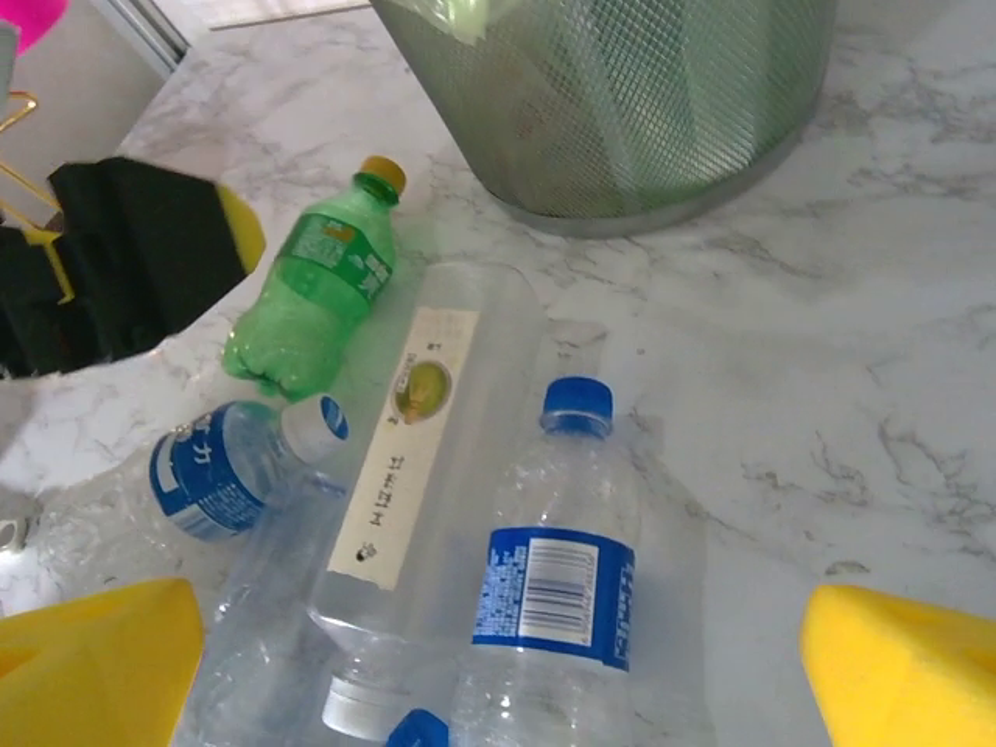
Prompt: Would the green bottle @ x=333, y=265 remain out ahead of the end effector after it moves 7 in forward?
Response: Yes.

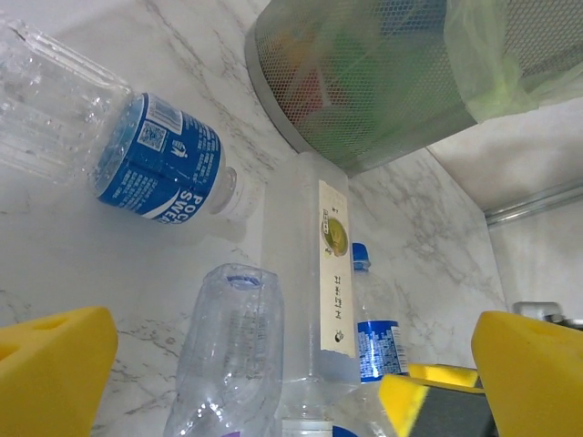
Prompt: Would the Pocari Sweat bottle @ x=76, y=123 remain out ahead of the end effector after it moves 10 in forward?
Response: No.

